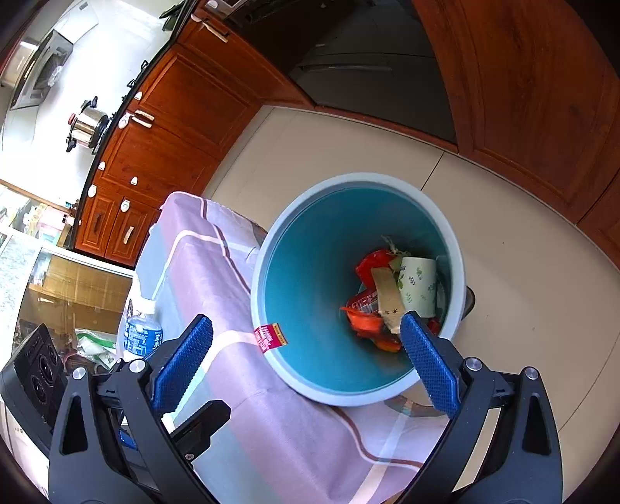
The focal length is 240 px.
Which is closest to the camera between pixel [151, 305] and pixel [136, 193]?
Pixel [151, 305].
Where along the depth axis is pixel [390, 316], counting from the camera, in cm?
25.2 cm.
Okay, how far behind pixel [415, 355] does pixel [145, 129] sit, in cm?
77.4 cm.
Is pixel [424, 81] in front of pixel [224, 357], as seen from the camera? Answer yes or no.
No.
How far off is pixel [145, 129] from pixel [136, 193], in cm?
34.4 cm.
